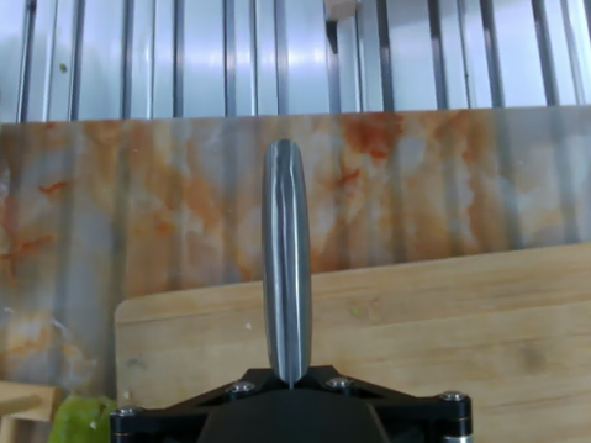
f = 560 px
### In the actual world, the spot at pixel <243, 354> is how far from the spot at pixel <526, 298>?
190 millimetres

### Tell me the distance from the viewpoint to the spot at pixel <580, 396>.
353 millimetres

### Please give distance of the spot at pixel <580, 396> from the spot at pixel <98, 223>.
348 millimetres

